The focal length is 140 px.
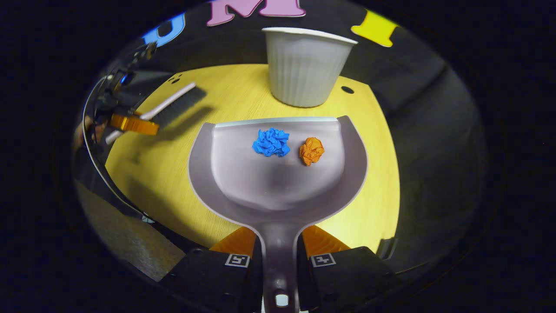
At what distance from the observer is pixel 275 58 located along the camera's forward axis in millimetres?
216

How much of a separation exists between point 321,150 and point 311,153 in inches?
0.58

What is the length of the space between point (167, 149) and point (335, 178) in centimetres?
38.8

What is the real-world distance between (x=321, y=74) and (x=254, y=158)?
0.759ft

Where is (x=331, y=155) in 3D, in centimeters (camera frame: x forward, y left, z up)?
(18.6, -7.4, 0.7)

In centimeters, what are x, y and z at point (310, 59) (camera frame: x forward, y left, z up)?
(18.6, -5.9, 21.0)

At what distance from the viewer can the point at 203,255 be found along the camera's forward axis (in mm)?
61

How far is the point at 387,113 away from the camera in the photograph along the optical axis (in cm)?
49.0

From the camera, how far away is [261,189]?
0.179 meters

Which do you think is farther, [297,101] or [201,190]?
[297,101]

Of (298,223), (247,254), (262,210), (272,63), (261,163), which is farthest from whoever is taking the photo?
(272,63)

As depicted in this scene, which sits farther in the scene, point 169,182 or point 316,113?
point 316,113

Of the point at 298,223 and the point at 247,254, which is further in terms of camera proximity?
the point at 298,223

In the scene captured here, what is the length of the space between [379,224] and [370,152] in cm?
19.8

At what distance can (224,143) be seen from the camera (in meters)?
0.204

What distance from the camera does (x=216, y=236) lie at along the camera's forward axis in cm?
20.2

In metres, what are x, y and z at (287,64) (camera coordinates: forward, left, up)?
(0.216, -0.017, 0.216)

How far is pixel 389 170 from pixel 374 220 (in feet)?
0.482

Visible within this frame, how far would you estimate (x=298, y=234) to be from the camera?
10.5cm

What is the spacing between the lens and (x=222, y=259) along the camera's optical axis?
61 mm

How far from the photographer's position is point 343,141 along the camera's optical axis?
186mm

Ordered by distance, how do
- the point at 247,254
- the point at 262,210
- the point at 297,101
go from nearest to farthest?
the point at 247,254 → the point at 262,210 → the point at 297,101

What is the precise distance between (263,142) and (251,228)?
5.03 inches
